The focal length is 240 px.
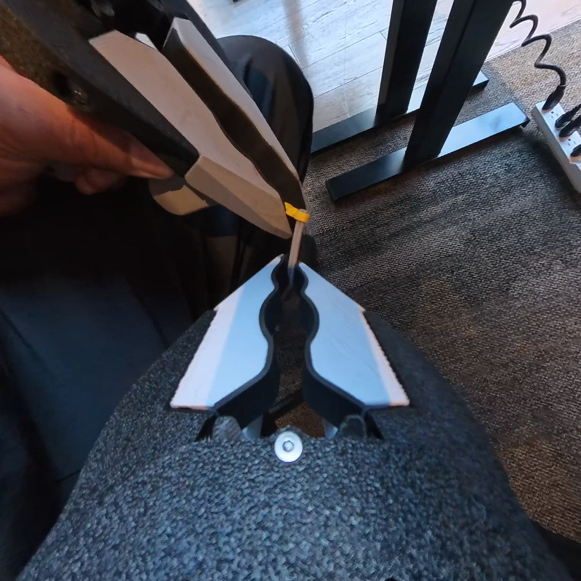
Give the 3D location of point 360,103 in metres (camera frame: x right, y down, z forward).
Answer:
(0.238, -0.633, 0.825)

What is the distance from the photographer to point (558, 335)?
0.543 m

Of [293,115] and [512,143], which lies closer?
[293,115]

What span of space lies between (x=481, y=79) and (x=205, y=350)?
108.5cm

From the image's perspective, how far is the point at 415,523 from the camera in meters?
0.041

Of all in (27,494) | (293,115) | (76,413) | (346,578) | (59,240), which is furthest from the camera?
(293,115)

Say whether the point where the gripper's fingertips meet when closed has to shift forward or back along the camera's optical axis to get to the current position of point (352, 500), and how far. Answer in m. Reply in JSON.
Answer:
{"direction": "back", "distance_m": 0.109}

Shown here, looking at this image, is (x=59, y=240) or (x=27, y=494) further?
(x=59, y=240)

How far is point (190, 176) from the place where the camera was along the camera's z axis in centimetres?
10.0

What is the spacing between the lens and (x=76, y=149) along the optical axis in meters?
0.096

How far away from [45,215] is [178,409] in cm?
15.6

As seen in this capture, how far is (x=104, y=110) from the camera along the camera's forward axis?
7.7 centimetres

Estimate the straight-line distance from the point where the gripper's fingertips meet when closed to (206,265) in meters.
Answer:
0.063

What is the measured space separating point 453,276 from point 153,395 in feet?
2.358

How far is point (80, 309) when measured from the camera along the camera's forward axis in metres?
0.131

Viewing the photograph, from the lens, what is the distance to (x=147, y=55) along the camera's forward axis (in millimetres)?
88

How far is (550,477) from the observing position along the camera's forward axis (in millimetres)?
486

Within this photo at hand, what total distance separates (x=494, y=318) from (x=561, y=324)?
130 mm

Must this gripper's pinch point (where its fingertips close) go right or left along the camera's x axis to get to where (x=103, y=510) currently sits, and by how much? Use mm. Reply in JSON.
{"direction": "left", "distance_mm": 32}

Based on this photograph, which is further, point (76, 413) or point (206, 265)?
point (206, 265)

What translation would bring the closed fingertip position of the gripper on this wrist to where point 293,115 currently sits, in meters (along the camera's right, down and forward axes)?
(0.003, -0.132, 0.050)

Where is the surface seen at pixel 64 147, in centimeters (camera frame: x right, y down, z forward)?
(-8.9, -5.6, 9.5)

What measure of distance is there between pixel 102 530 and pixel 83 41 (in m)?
0.121

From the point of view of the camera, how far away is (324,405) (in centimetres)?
7.1

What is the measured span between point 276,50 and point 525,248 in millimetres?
722

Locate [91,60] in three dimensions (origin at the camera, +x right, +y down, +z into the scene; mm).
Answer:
(-59, -68, 72)

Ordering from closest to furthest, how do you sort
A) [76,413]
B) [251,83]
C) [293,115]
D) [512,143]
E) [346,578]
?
[346,578] → [76,413] → [293,115] → [251,83] → [512,143]
